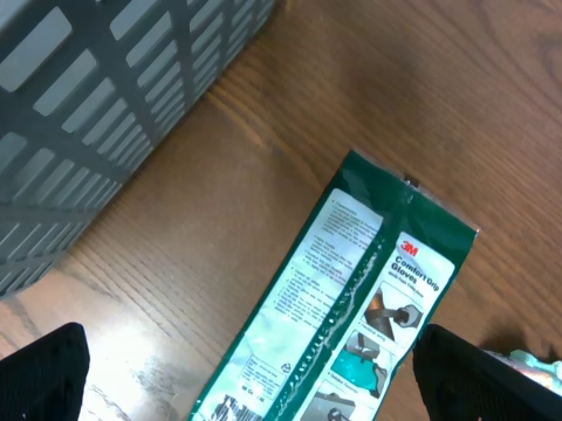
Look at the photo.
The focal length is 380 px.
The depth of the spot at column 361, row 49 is 0.365 metres.
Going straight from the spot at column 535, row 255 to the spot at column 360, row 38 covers 0.260 metres.
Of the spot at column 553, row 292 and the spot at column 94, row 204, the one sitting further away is the spot at column 553, row 292.
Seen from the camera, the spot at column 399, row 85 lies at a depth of 0.366 metres.
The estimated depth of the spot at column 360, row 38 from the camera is 0.365 metres.
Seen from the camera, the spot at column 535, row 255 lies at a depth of 0.369 metres.
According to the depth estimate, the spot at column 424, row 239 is 0.347 metres from the camera.
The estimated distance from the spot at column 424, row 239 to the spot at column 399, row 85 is 0.145 metres.
